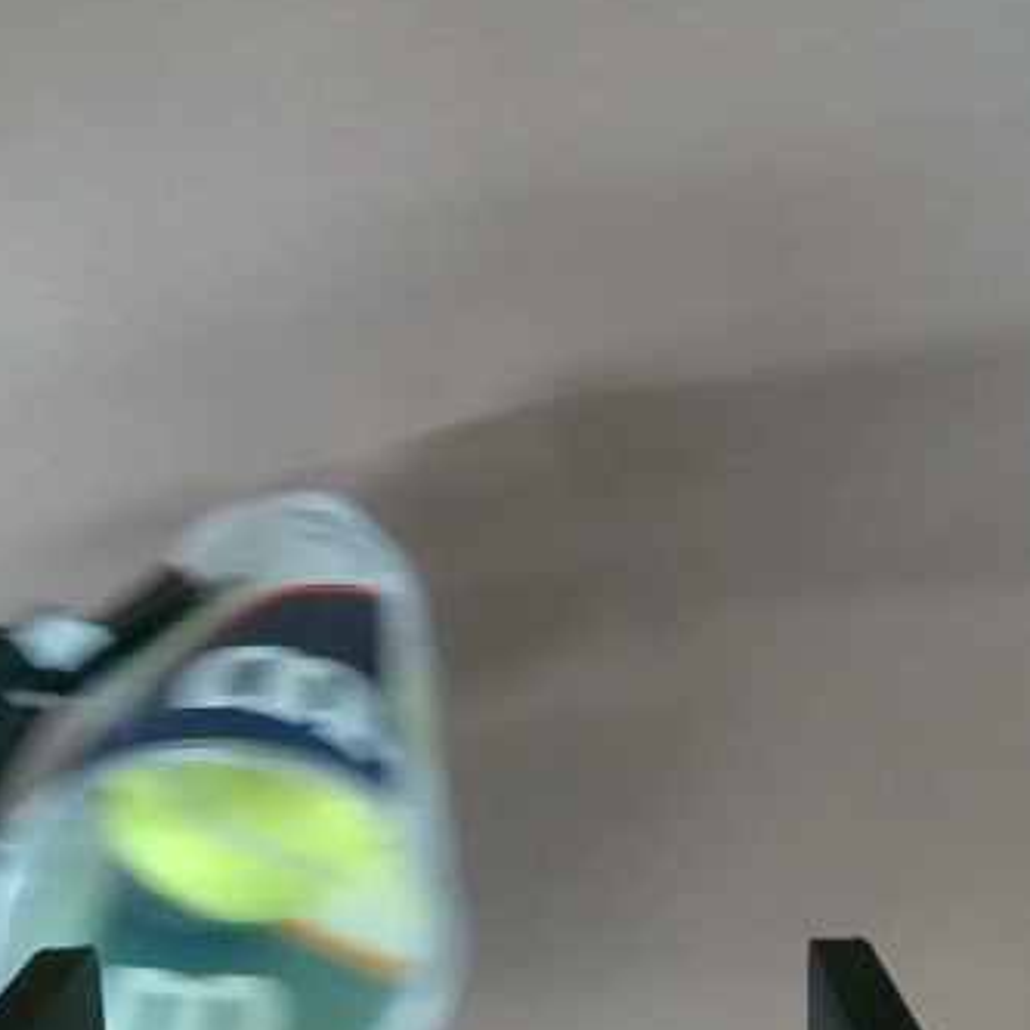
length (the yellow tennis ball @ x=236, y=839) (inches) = 2.3
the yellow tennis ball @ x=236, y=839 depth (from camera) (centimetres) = 23.7
